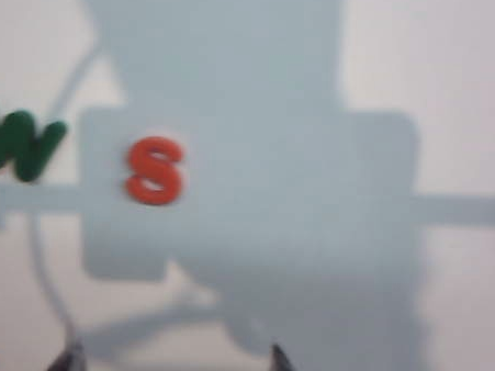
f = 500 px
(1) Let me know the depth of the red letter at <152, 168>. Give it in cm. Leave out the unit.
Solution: 17.5
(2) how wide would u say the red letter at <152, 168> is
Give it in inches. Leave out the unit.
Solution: 0.6
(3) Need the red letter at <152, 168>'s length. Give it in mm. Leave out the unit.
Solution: 24
